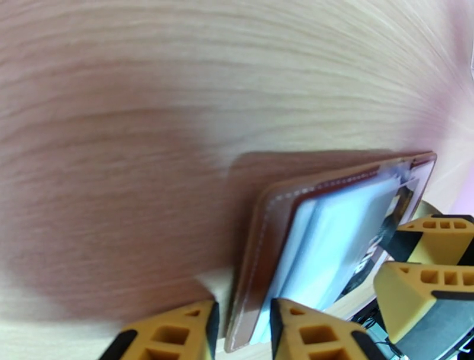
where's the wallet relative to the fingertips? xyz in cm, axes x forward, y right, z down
-1.4, 2.2, -3.5

